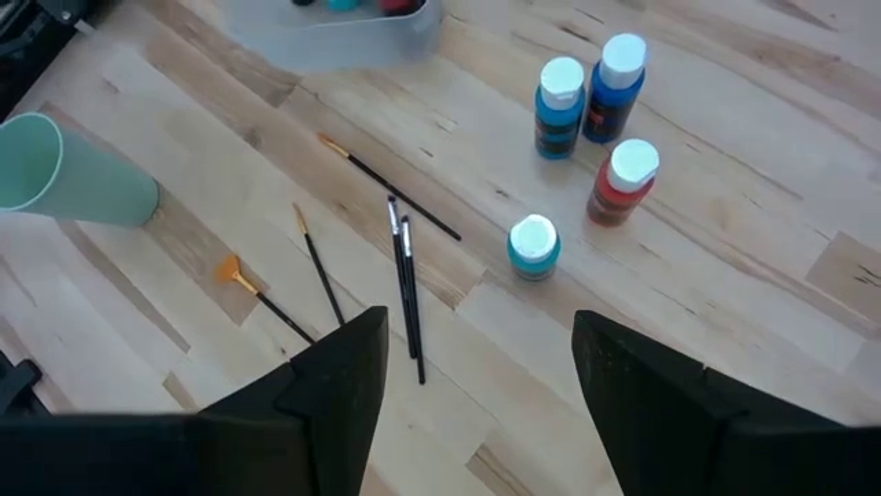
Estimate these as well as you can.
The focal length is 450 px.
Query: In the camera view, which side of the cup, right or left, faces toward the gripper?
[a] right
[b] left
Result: [a] right
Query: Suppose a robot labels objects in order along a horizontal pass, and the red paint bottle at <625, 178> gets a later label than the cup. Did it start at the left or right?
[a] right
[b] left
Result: [b] left
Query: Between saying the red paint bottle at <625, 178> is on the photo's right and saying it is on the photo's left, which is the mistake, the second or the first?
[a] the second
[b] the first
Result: [a] the second
